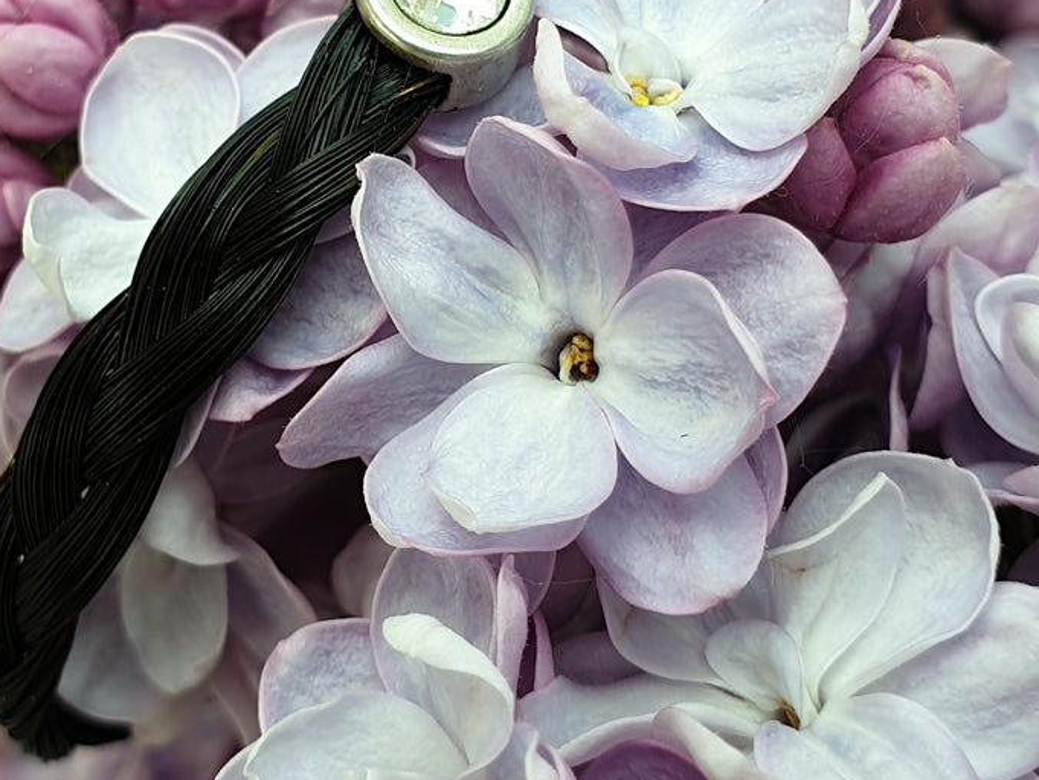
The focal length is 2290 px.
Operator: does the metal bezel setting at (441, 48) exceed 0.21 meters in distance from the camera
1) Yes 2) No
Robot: 2) No
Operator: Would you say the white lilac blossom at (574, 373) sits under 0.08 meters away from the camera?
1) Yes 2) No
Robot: 2) No
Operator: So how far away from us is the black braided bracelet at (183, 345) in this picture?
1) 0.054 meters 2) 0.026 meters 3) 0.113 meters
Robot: 3) 0.113 meters
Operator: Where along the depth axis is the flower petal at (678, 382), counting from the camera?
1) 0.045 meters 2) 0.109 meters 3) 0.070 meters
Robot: 2) 0.109 meters
